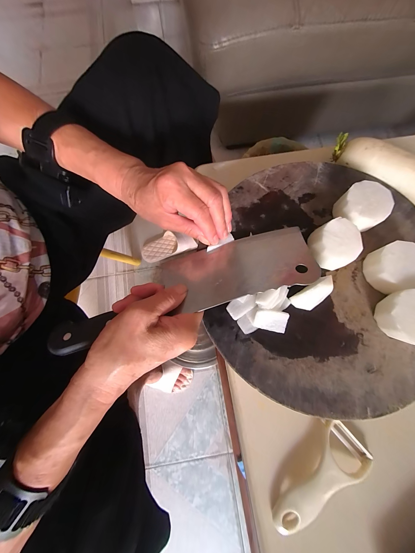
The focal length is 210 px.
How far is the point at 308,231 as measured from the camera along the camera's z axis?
266 millimetres

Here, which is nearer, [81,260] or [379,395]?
[379,395]

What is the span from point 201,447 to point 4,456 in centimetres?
61.7

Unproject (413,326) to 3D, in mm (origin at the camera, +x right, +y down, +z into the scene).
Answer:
(198, 48, 201)

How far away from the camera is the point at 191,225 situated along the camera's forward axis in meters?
0.24

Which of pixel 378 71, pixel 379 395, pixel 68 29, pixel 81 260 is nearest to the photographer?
pixel 379 395

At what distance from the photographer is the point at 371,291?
0.797 feet

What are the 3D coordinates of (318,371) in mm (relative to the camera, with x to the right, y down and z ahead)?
(118, 101, 221)

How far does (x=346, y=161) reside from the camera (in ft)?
0.96

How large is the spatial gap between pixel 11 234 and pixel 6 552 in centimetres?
30.4

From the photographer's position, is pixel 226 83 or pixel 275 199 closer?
pixel 275 199

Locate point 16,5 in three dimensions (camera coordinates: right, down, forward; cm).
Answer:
(-107.4, -152.7, 117.4)

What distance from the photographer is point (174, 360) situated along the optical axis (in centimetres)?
61.7

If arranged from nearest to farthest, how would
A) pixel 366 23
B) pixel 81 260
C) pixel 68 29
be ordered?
pixel 81 260 < pixel 366 23 < pixel 68 29

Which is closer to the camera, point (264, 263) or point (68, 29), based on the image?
point (264, 263)

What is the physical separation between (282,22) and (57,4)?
1552 mm

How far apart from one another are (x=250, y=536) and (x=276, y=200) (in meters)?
0.74

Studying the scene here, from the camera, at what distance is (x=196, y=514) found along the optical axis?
1.985ft

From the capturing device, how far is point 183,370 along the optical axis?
2.154 feet

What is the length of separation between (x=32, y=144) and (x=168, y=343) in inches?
10.65

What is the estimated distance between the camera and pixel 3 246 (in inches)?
10.27

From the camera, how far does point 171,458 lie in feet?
2.05

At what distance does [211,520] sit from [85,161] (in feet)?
2.96
